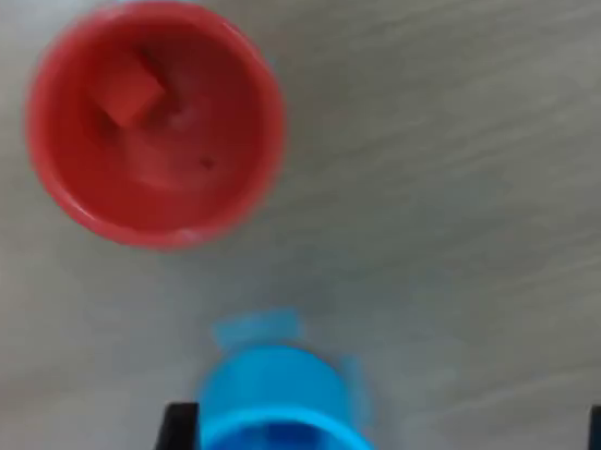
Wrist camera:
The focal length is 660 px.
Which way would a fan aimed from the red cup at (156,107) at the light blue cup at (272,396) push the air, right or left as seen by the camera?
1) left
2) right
2
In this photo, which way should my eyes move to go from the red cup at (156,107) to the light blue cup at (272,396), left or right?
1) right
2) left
1
